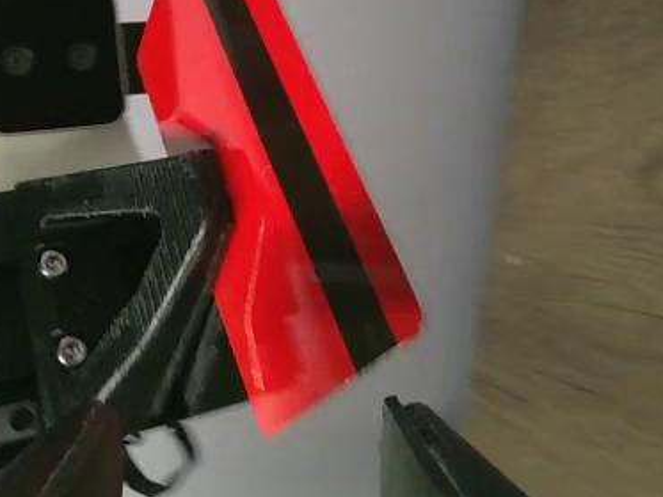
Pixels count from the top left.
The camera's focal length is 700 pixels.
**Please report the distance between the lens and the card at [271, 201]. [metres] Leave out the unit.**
0.112

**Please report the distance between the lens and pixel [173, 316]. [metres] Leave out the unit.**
0.136

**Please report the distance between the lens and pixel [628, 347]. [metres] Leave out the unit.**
0.512

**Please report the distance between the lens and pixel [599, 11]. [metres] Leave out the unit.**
0.581

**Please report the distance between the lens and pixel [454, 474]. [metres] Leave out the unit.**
0.076

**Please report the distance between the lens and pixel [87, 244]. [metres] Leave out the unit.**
0.168

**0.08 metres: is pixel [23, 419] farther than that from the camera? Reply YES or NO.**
YES.

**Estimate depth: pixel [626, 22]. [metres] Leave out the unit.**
0.548

